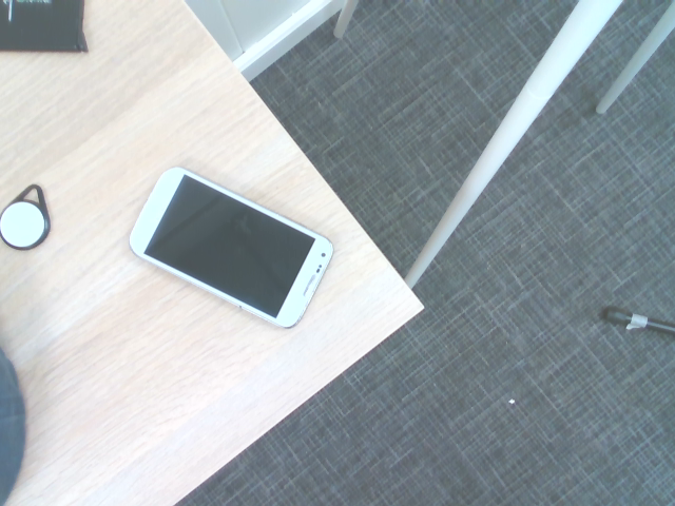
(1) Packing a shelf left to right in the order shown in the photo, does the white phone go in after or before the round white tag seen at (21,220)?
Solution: after
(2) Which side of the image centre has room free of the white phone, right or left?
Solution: right
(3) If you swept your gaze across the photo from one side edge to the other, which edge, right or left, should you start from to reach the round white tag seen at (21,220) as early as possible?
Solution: left
